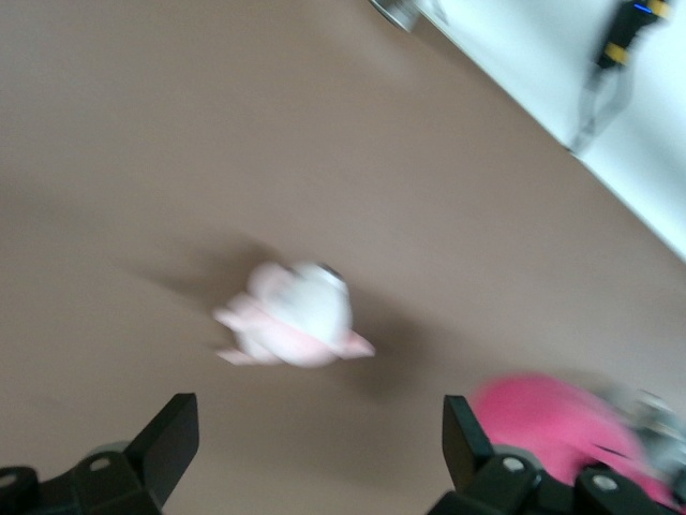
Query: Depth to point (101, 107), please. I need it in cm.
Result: Approx. 45.6 cm
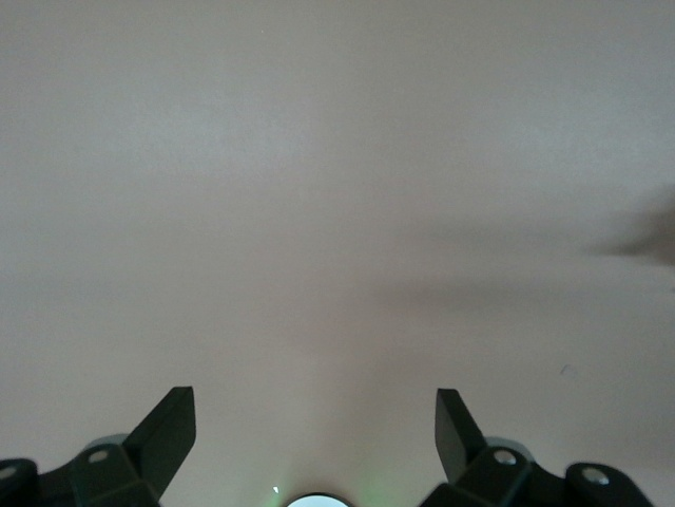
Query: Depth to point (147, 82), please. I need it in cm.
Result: Approx. 57.0 cm
